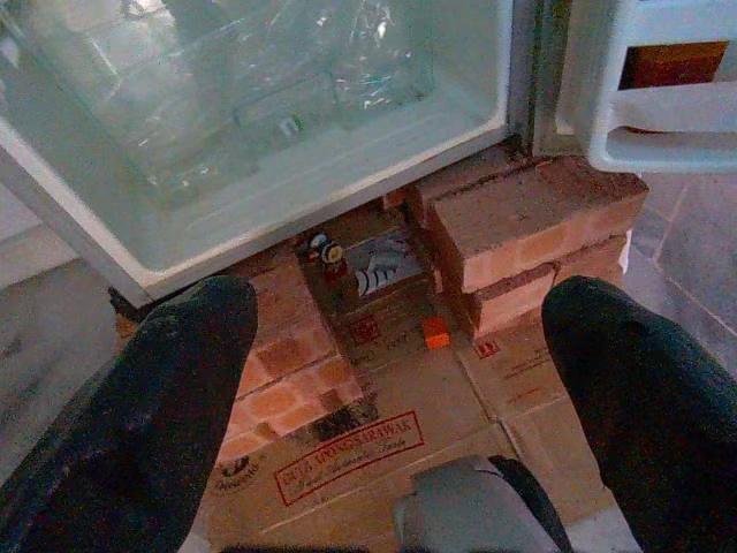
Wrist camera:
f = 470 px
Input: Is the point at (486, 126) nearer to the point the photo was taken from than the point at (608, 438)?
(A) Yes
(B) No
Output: B
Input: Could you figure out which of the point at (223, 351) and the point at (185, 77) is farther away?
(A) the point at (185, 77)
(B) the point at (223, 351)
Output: A
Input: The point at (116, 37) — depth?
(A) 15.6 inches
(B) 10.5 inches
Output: A
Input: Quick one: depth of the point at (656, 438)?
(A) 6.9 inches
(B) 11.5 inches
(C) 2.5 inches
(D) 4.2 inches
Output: C
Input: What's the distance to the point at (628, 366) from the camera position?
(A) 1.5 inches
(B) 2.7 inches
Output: B
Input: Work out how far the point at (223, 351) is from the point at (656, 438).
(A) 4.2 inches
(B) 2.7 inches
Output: B
